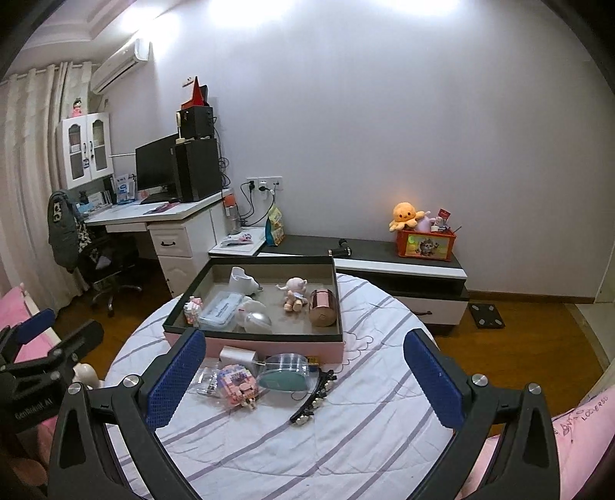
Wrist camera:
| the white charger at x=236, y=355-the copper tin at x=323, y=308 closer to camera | the white charger |
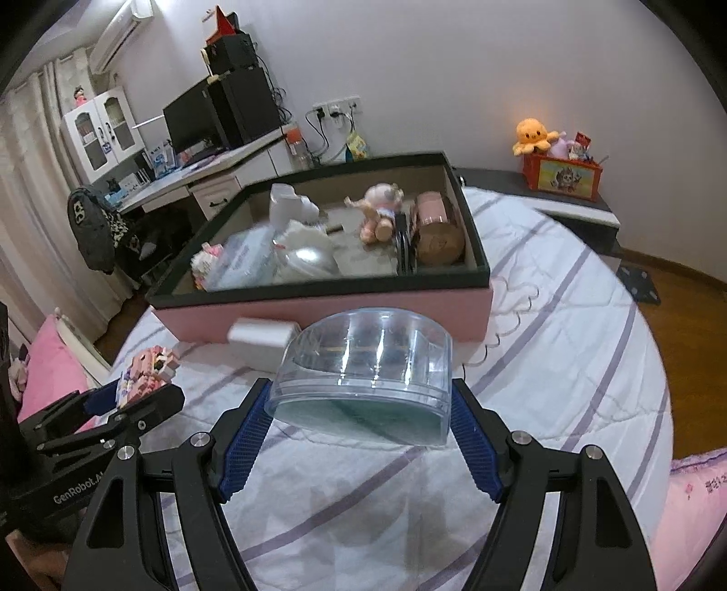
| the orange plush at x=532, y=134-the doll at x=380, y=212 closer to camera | the doll |
